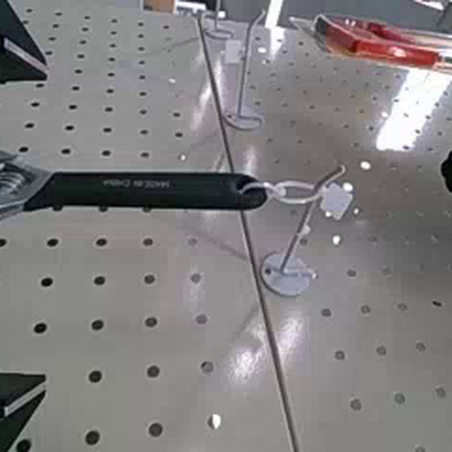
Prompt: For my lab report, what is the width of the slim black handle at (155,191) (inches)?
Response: 0.6 in

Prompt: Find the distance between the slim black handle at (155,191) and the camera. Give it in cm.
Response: 18.1 cm

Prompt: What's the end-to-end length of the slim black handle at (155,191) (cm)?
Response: 9.9 cm

